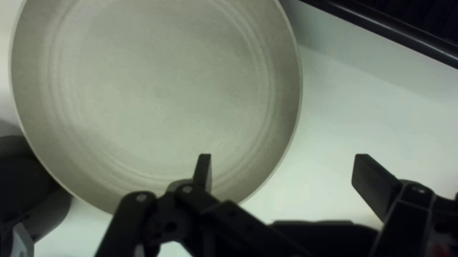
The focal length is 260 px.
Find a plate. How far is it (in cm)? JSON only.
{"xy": [156, 82], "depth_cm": 24.5}
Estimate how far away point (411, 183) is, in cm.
12.0
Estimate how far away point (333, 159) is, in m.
0.261
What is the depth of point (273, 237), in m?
0.078
